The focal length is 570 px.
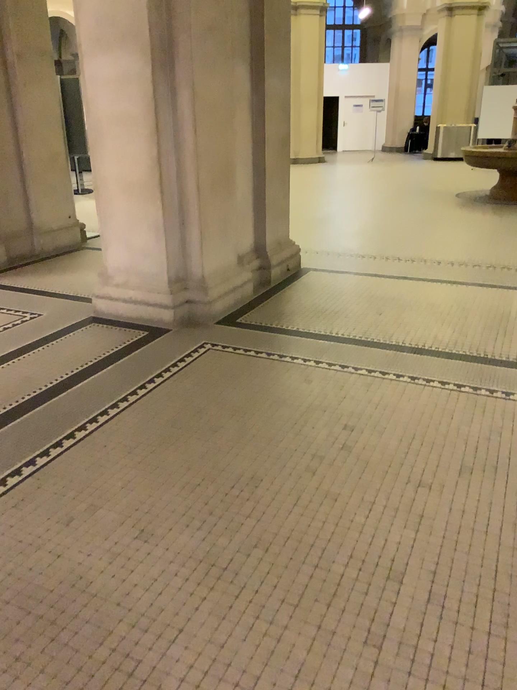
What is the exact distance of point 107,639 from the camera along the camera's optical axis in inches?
62.9

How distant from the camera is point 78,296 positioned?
4719 millimetres

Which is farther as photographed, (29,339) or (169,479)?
(29,339)

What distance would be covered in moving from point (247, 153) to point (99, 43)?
4.33ft

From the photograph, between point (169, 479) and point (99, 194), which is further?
point (99, 194)

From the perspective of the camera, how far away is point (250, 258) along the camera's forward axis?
4789mm

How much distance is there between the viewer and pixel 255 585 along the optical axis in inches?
69.9

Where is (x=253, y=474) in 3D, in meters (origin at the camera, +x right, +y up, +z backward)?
(-0.02, -0.56, -2.34)

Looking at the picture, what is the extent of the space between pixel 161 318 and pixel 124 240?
62 centimetres

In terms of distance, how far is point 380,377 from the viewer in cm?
318

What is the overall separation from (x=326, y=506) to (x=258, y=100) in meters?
3.48

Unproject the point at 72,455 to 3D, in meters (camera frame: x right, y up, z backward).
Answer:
(-0.80, -0.51, -2.49)

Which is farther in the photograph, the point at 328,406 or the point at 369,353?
the point at 369,353

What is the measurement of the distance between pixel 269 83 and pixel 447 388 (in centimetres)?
296

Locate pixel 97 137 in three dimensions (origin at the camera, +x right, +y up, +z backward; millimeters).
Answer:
(-1086, 1353, -3869)

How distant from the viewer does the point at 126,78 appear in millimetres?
3617

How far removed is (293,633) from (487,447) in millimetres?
1318

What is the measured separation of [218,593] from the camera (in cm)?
175

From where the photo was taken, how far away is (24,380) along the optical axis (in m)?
3.20

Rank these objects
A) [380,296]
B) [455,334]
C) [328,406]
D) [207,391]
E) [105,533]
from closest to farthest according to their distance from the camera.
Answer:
1. [105,533]
2. [328,406]
3. [207,391]
4. [455,334]
5. [380,296]

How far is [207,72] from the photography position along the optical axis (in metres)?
3.81

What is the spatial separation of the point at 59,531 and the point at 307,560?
0.88 metres

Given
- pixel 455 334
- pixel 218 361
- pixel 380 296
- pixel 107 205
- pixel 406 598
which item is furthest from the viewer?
pixel 380 296
